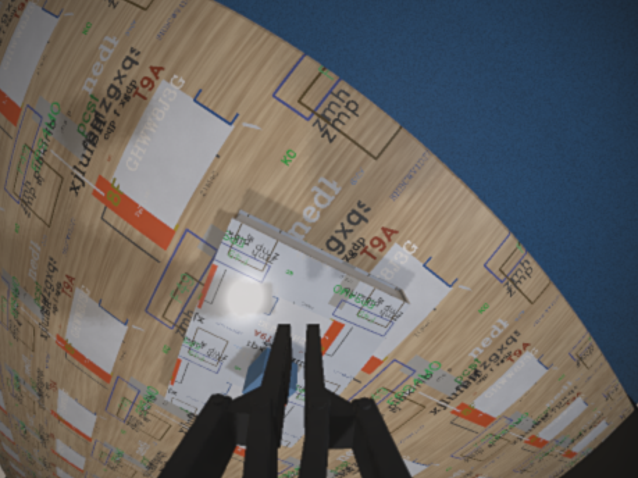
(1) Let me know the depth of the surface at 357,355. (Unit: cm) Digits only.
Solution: 19.9
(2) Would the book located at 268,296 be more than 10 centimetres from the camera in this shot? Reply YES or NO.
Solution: YES
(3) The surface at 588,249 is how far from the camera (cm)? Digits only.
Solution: 123.1
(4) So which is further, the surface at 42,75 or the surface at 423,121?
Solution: surface at 423,121
